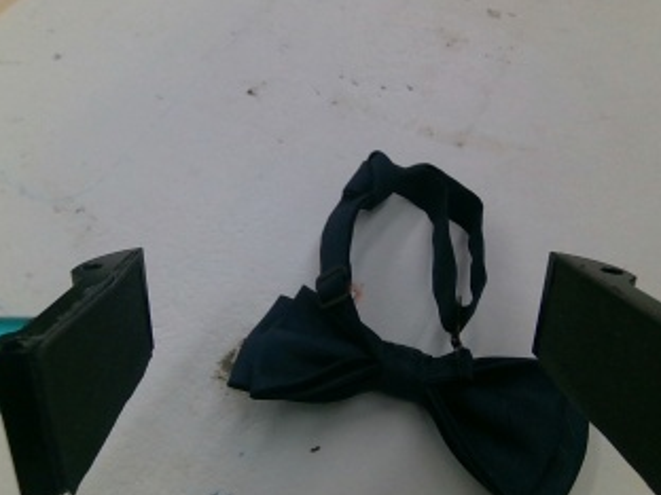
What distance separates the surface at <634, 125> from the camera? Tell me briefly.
It's 22.0 cm away.
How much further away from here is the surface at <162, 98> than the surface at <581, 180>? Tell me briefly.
Around 6.0 cm deeper.
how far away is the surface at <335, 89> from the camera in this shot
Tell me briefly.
Estimated at 25.4 cm.
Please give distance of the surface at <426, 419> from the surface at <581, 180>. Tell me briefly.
About 12.5 cm apart.
